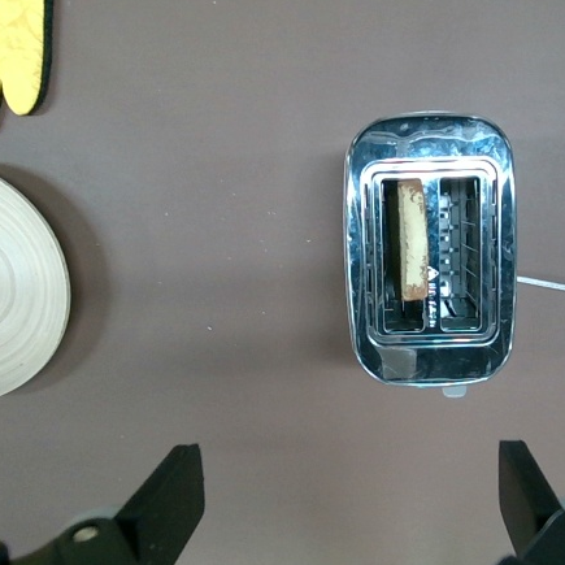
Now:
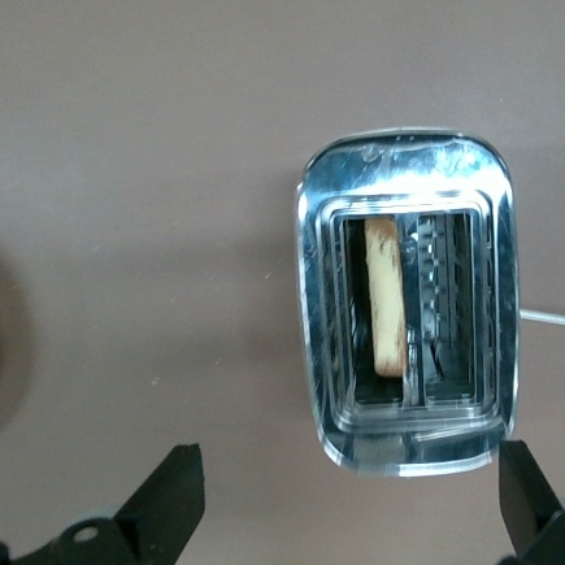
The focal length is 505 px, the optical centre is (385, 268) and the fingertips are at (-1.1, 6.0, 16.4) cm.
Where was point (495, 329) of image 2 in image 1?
[497, 270]
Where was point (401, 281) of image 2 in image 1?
[426, 225]
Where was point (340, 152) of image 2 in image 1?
[381, 128]
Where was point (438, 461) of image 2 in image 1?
[450, 377]
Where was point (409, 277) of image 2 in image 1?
[432, 225]
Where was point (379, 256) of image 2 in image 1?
[410, 203]
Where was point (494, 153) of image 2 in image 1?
[500, 133]
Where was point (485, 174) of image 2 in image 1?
[492, 148]
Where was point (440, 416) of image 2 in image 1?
[453, 338]
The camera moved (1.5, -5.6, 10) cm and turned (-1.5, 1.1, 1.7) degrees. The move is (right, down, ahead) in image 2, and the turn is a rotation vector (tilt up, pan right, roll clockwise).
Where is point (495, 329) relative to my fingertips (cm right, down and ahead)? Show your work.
Match in image 1: (497, 270)
Lens distortion: small
Without the rotation = (497, 270) rotated by (1.5, -1.1, -1.7) degrees = (487, 254)
Disparity in y = 254 - 329 = -75 px
Pixels from centre = 254 - 268 = -14 px
Depth = (focal length * move down - pixels from centre * move ahead) / disparity = (505 * (-5.6) - (-14) * 10) / (-75) = (-2828 - (-140)) / (-75) = -2688 / (-75) = 35.8 cm
Right of the camera = (x - centre x) * depth / focal length = (495 - 385) * 35.8 / 505 = 7.8 cm
Down from the camera = (y - centre y) * depth / focal length = (329 - 268) * 35.8 / 505 = 4.3 cm
Offset = (right, down, depth) - fingertips = (7.8, 4.3, 35.8) - (-1.1, 6.0, 16.4) = (8.9, -1.7, 19.4) cm
If I closed now, would that point be between the fingertips? no
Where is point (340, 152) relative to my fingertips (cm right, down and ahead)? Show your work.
Match in image 1: (381, 128)
Lens distortion: small
Without the rotation = (381, 128) rotated by (1.5, -1.1, -1.7) degrees = (367, 114)
Disparity in y = 114 - 152 = -38 px
Pixels from centre = 114 - 268 = -154 px
Depth = (focal length * move down - pixels from centre * move ahead) / disparity = (505 * (-5.6) - (-154) * 10) / (-38) = (-2828 - (-1540)) / (-38) = -1288 / (-38) = 33.9 cm
Right of the camera = (x - centre x) * depth / focal length = (340 - 385) * 33.9 / 505 = -3.0 cm
Down from the camera = (y - centre y) * depth / focal length = (152 - 268) * 33.9 / 505 = -7.8 cm
Offset = (right, down, depth) - fingertips = (-3.0, -7.8, 33.9) - (-1.1, 6.0, 16.4) = (-1.9, -13.8, 17.5) cm
If I closed now, would that point be between the fingertips? no
